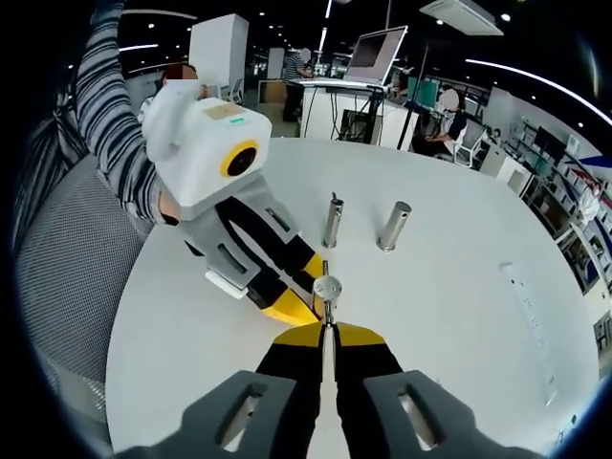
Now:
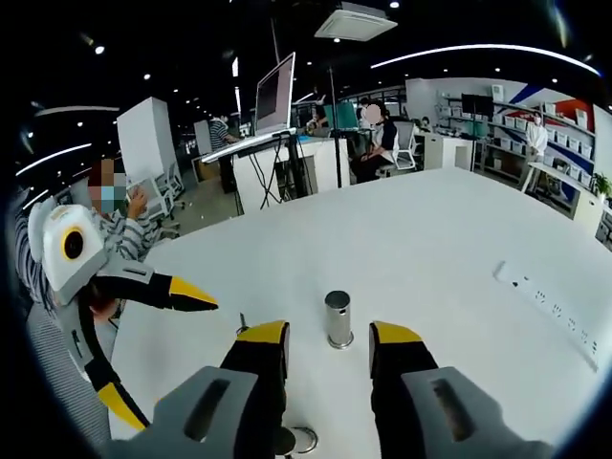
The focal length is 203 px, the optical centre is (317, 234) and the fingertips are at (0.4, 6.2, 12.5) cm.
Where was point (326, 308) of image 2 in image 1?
[393, 209]
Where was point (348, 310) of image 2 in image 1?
[406, 217]
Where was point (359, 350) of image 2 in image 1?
[399, 257]
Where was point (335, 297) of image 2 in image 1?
[401, 204]
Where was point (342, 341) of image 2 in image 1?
[387, 246]
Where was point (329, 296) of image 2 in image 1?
[397, 203]
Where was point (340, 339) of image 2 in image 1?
[387, 244]
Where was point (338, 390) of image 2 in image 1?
[376, 278]
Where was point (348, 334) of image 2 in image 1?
[393, 243]
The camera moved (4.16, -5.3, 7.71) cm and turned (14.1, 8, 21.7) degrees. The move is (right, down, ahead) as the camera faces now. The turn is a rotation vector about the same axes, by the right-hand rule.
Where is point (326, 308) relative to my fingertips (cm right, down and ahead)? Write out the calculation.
Match in image 1: (393, 209)
Lens distortion: too large to triangulate
Depth ≈ 14.7 cm
Right of the camera ≈ 0.7 cm
Down from the camera ≈ 5.7 cm
From the fingertips = (right, down, depth) - fingertips = (0.7, 5.7, 14.7) - (0.4, 6.2, 12.5) = (0.3, -0.5, 2.2) cm
Would the fingertips close on that exact spot? no
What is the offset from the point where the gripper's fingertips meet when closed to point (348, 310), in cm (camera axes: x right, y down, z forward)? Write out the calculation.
Match in image 1: (406, 217)
Lens distortion: too large to triangulate
Depth ≈ 14.5 cm
Right of the camera ≈ 2.3 cm
Down from the camera ≈ 5.8 cm
From the fingertips = (right, down, depth) - fingertips = (2.3, 5.8, 14.5) - (0.4, 6.2, 12.5) = (1.9, -0.4, 2.0) cm
Would the fingertips close on that exact spot? no
